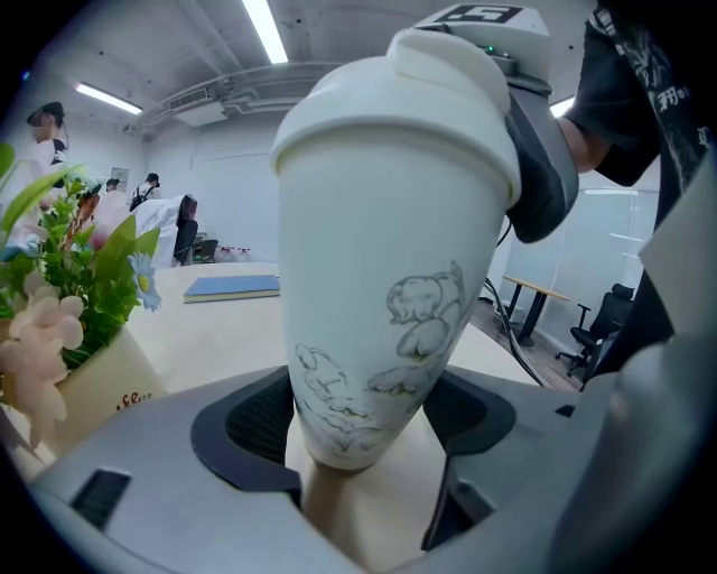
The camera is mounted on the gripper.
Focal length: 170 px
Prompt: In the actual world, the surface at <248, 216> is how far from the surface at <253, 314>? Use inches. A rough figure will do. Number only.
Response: 121

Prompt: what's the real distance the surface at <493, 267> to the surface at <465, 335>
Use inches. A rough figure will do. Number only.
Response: 156

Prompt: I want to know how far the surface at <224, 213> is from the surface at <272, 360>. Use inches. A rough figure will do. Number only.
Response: 138

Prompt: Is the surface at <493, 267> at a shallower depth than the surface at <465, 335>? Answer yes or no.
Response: no

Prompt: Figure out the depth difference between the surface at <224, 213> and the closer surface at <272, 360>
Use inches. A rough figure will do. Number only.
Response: 88

